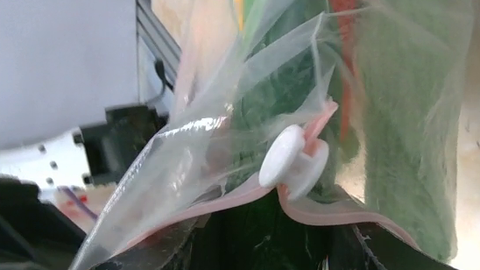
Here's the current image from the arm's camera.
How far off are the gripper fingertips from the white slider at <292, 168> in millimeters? 45 mm
